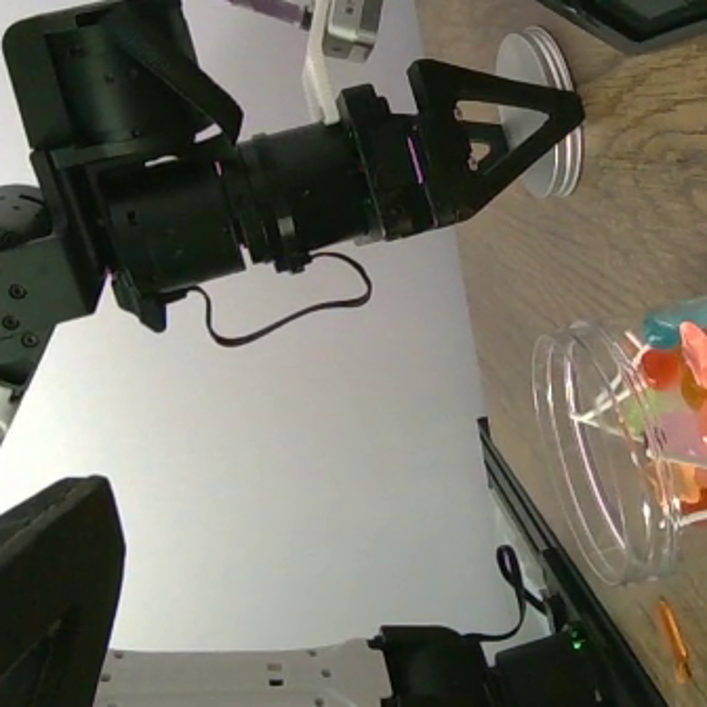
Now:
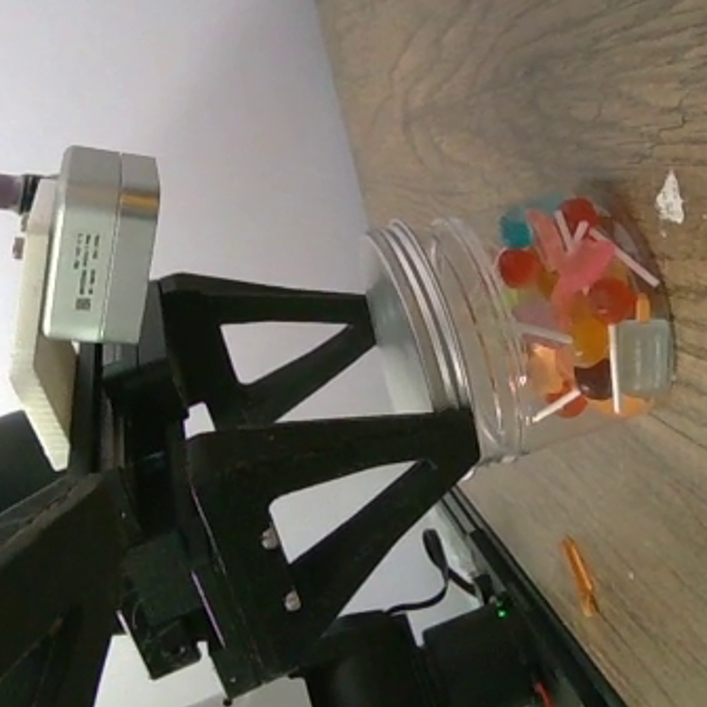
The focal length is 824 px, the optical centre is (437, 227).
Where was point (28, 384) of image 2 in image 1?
moved
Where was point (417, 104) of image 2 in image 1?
hidden
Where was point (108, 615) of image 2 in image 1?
on the gripper
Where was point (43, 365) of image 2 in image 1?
moved
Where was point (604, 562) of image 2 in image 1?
[706, 640]
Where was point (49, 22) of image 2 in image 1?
hidden
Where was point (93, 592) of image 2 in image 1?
on the gripper
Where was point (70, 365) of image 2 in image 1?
moved
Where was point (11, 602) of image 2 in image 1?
on the gripper
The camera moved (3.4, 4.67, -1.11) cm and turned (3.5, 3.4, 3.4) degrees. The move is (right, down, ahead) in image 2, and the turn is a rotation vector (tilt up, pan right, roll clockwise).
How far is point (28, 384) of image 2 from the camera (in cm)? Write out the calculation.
In image 1: it moved, so can't triangulate
Depth by eye ~ 19.3 cm
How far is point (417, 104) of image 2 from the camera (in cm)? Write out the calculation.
In image 1: hidden, so can't triangulate
Depth by eye ~ 46.4 cm
